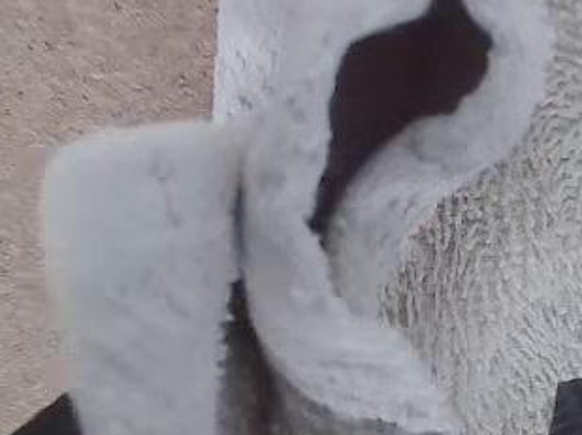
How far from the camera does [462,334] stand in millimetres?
137

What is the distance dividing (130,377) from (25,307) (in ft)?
0.242

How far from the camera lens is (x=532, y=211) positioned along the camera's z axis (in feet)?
0.441

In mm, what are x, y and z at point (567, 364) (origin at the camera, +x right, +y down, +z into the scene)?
(38, 21, 140)

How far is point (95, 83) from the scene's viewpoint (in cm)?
15.1

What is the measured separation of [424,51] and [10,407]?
91 mm

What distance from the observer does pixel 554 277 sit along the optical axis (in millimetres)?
137

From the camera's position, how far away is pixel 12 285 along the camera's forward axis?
160 millimetres

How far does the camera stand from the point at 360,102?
135 millimetres

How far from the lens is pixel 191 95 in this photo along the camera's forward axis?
0.494ft

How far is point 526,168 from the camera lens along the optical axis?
0.437ft

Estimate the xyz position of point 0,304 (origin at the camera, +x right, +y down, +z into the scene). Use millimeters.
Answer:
(-47, 14, 161)

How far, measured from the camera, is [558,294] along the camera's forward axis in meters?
0.137

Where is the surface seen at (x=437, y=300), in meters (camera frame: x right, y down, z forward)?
(0.019, 0.011, 0.136)
